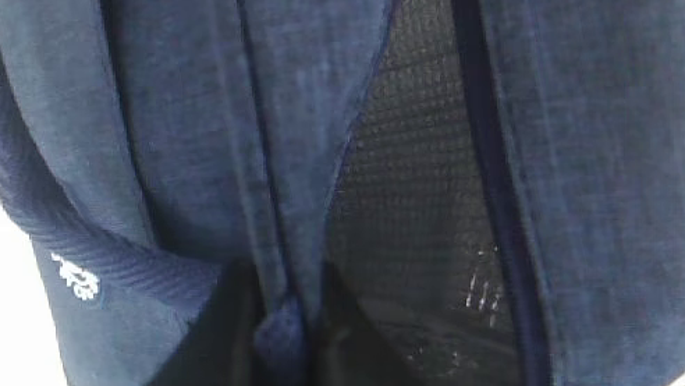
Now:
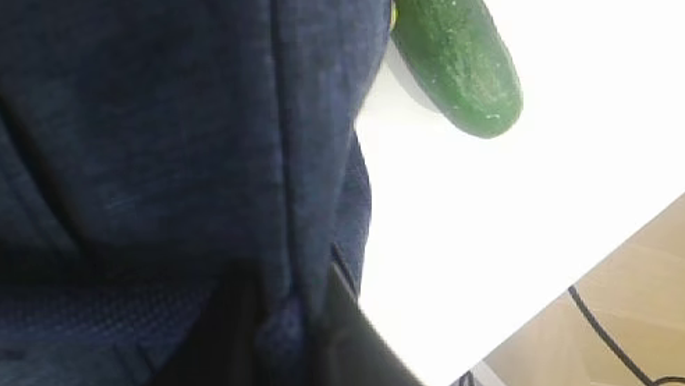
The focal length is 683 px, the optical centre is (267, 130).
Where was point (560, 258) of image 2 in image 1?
out of view
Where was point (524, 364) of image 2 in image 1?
out of view
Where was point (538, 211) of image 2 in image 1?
out of view
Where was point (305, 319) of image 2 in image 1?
on the gripper
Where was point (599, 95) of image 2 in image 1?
out of view
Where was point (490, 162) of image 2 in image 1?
out of view
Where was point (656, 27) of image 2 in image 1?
out of view
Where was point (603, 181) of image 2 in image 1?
out of view
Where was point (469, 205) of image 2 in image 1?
out of view
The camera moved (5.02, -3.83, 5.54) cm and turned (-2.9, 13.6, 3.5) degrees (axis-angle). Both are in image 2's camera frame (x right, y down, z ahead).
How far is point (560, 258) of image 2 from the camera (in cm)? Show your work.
Same point in image 1: out of view, so can't triangulate
Estimated depth ≈ 36.9 cm
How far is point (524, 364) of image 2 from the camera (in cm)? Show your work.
Same point in image 1: out of view, so can't triangulate
Estimated depth ≈ 126.7 cm
